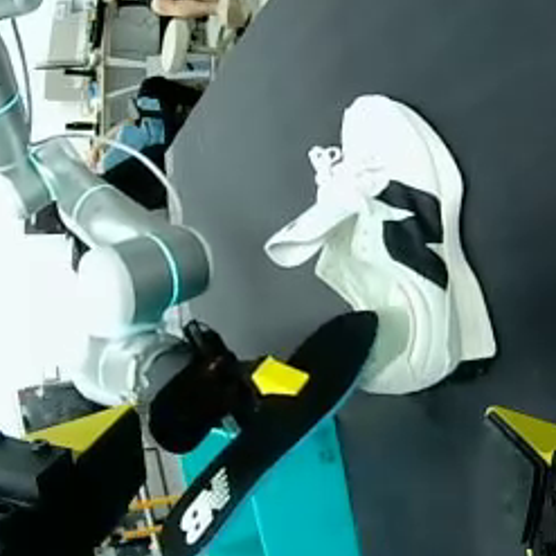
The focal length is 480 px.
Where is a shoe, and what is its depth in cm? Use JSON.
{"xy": [379, 226], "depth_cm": 39.1}
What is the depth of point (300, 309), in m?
0.68
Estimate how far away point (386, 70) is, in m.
0.50
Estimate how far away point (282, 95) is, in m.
0.70
